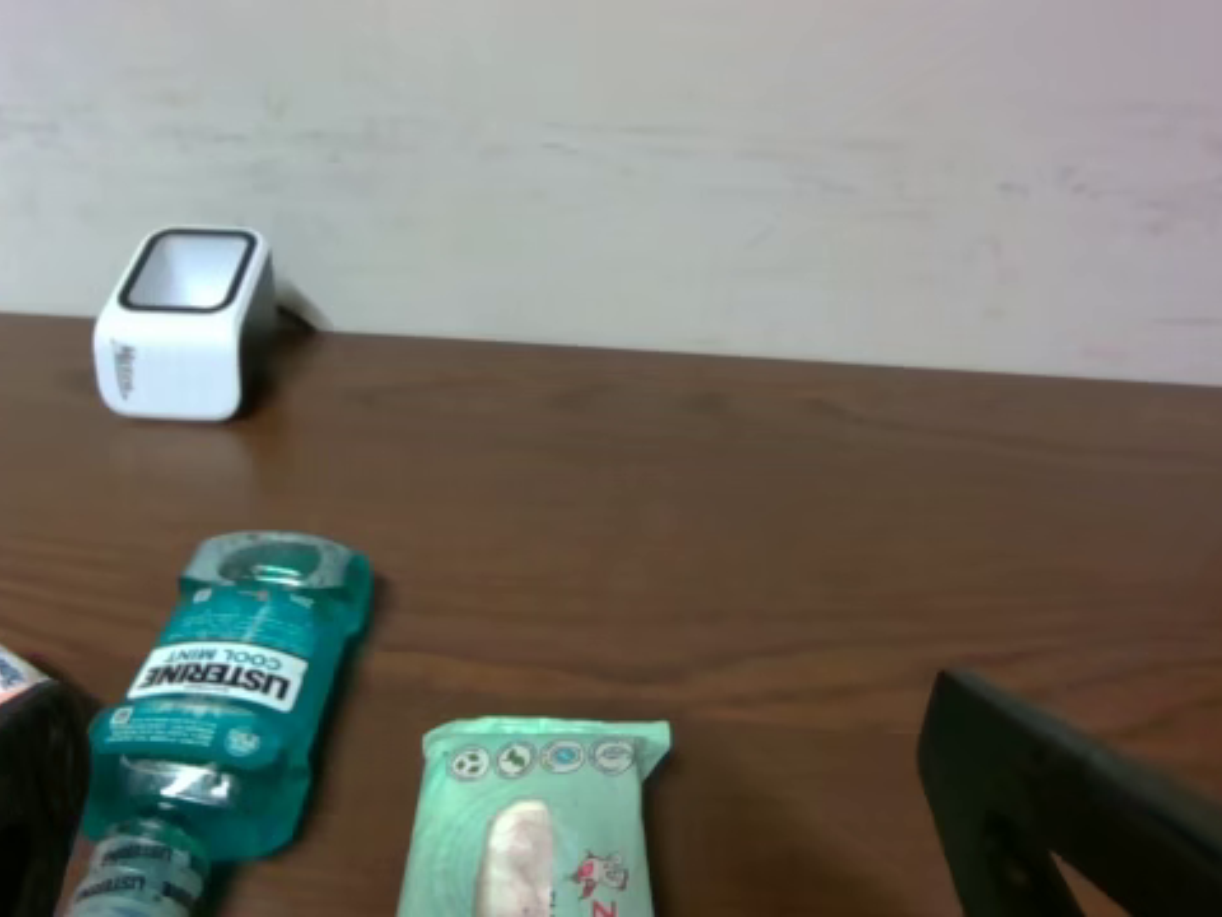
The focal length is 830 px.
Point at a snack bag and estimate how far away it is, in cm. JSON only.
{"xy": [528, 831], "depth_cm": 23.2}
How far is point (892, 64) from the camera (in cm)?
49.8
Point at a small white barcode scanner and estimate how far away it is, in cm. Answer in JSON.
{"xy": [187, 317], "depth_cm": 47.7}
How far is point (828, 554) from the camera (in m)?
0.40
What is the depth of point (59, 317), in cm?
63.7
